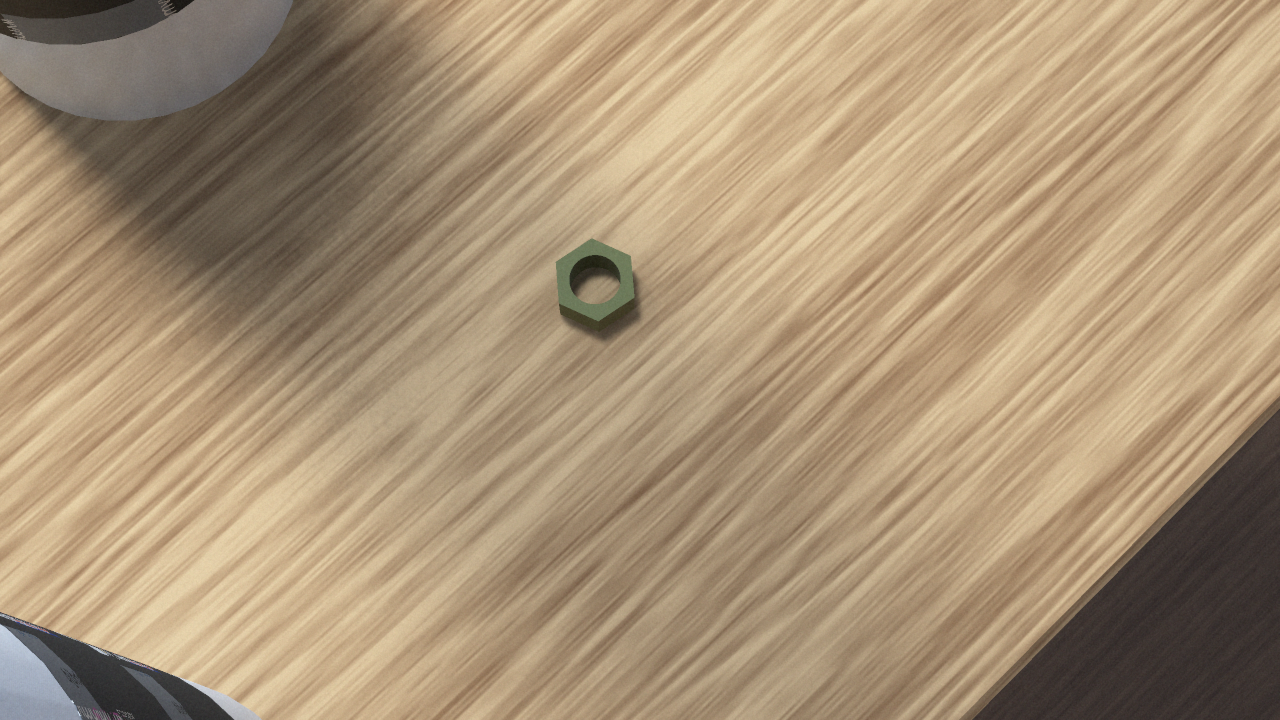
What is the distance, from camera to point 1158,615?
42.79 inches

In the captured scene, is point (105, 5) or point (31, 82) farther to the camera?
point (31, 82)

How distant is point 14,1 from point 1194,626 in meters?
0.90

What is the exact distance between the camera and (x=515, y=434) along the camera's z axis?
385 millimetres

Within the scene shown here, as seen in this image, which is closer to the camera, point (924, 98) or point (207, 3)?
point (207, 3)

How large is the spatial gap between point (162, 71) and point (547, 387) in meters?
0.10

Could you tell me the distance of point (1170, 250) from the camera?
1.297 feet

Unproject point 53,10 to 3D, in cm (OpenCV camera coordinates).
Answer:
(-11.3, -6.7, 34.9)

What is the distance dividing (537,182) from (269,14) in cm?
6.9

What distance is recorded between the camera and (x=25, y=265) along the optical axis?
1.293 feet

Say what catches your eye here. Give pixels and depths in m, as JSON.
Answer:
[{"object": "nut", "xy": [592, 259], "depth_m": 0.389}]

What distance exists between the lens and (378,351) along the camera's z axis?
0.39 m

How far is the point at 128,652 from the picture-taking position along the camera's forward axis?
14.68 inches

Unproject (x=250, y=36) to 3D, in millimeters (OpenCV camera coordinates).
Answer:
(-85, -71, 396)

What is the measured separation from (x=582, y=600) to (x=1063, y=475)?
0.343 ft

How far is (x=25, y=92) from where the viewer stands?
40.4 centimetres

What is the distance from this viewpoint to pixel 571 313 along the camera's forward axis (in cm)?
38.6

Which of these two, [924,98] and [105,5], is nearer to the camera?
[105,5]
